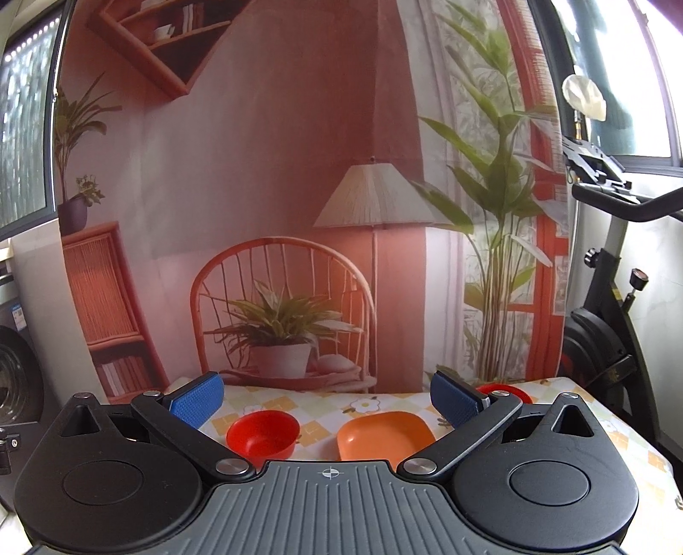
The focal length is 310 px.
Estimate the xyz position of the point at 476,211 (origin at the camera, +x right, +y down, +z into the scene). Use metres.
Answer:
(0.321, -0.185, 0.613)

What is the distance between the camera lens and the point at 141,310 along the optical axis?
2.223 ft

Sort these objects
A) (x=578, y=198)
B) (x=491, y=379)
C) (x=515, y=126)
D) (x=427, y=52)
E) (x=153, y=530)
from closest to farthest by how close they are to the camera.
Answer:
(x=153, y=530) < (x=578, y=198) < (x=427, y=52) < (x=515, y=126) < (x=491, y=379)

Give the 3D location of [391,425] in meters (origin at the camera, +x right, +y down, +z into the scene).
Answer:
(0.110, 0.215, 0.505)

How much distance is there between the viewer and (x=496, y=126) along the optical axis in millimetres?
550

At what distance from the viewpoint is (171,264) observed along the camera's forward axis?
0.64 m

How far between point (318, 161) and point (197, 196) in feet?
0.83

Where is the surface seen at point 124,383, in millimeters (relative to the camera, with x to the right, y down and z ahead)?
(-558, 235, 732)

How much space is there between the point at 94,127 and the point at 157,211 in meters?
0.29

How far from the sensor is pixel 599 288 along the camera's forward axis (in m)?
0.61

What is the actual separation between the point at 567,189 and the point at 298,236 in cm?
66.4

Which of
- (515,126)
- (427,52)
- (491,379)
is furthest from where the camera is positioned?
(491,379)

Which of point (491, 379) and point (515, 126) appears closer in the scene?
point (515, 126)

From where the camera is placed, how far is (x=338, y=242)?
0.63 meters

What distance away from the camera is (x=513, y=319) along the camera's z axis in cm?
67.2

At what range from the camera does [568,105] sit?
31.48 inches

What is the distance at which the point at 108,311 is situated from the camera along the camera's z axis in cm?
66.7

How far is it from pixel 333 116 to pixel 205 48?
32.5cm

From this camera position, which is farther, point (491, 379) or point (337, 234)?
point (491, 379)

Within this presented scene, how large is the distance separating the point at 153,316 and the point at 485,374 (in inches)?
32.58

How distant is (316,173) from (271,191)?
9.6 cm

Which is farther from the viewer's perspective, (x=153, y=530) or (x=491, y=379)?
(x=491, y=379)

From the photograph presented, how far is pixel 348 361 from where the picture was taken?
0.74 m
